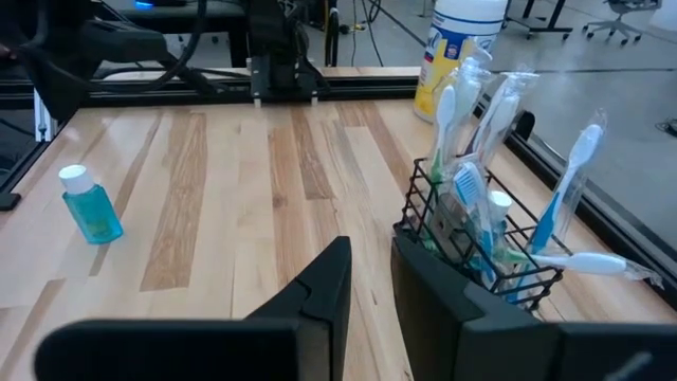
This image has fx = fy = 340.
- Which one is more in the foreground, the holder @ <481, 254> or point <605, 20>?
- The holder @ <481, 254>
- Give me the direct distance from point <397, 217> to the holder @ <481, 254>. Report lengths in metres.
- 0.173 m
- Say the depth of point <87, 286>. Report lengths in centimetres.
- 33.2 cm
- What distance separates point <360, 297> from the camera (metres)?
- 0.343 m
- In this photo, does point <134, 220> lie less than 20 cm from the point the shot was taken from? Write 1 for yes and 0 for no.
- 0
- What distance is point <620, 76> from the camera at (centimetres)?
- 345.4 cm
